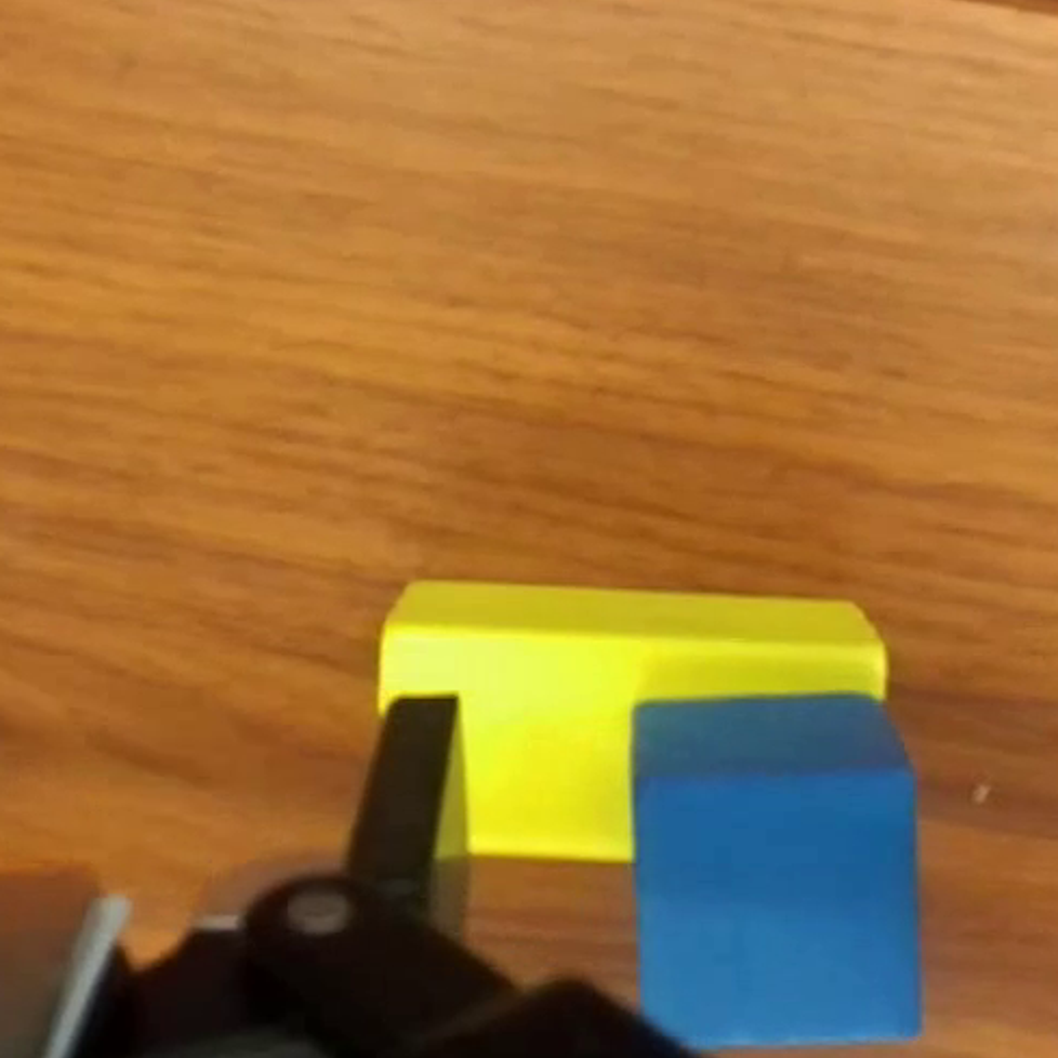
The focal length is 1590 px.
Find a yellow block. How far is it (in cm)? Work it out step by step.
Location: (546, 652)
Edge pixels: (623, 859), (636, 592)
Size in the image = sqrt((636 - 623)^2 + (859 - 592)^2) = 267 px
Real size: about 3.4 cm
Distance = focal length * real size / size in the image = 1590 * 3.4 / 267 = 20.2 cm
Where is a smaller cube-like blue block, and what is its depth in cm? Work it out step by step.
Location: (775, 782)
Edge pixels: (770, 698), (781, 1044)
Size in the image = sqrt((781 - 770)^2 + (1044 - 698)^2) = 346 px
Real size: about 3.8 cm
Distance = focal length * real size / size in the image = 1590 * 3.8 / 346 = 17.5 cm
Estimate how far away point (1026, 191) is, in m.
0.206
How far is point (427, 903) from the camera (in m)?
0.124
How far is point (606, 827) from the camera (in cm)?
19.3
